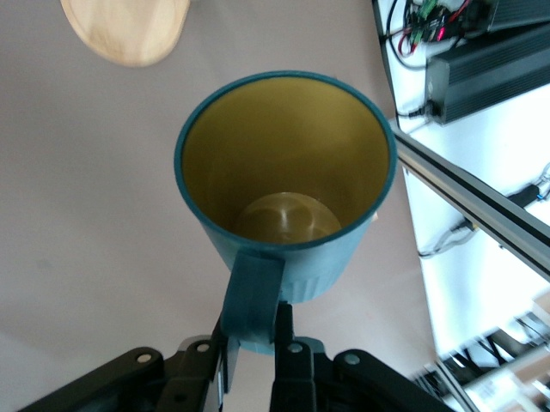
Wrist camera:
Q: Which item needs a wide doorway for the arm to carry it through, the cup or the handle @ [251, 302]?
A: the cup
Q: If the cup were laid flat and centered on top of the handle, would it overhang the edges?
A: yes
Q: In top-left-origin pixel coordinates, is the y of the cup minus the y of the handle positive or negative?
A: negative
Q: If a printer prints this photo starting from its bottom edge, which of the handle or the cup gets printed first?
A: the handle
